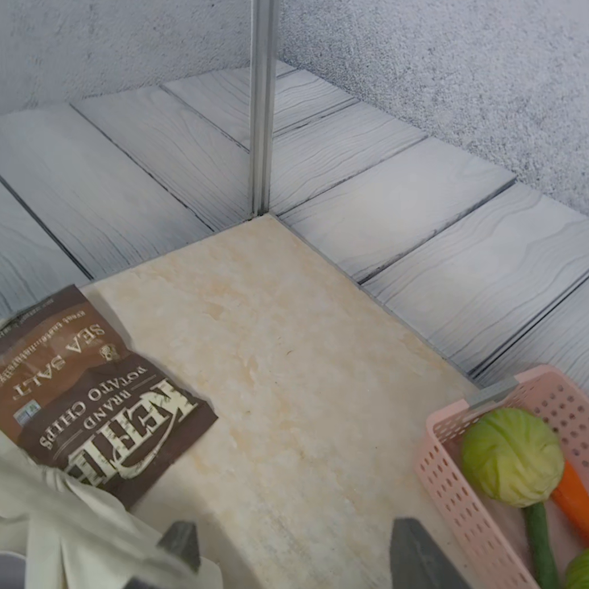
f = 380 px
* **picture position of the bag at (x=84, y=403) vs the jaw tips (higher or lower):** Higher.
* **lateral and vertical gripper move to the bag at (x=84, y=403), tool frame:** 0.226 m left and 0.178 m down.
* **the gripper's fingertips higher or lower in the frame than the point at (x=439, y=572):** Higher.
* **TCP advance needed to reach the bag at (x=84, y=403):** 0.259 m.
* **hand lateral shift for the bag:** 0.226 m left.
